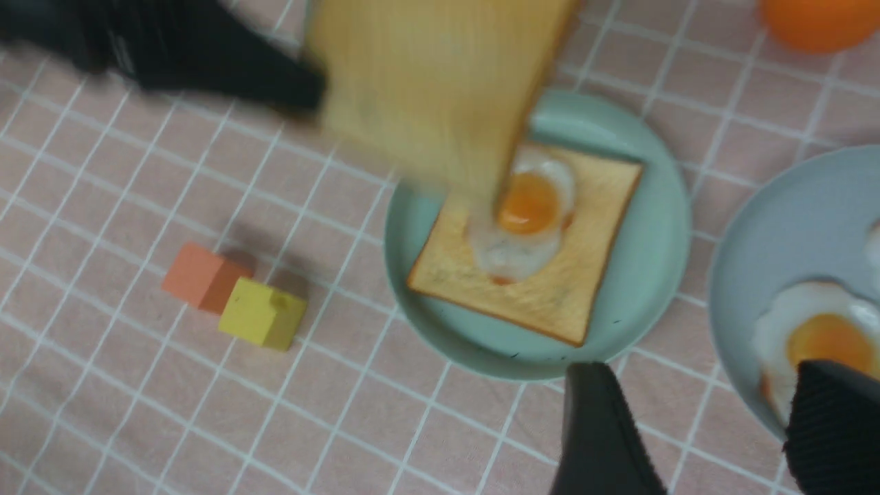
<question>For my lab report, what is the width of the orange cube?
(A) 0.019 m (B) 0.028 m (C) 0.043 m (D) 0.065 m</question>
<answer>C</answer>
<question>Give me the range from the camera to the orange cube.
(A) 0.412 m (B) 0.819 m</question>
<answer>A</answer>
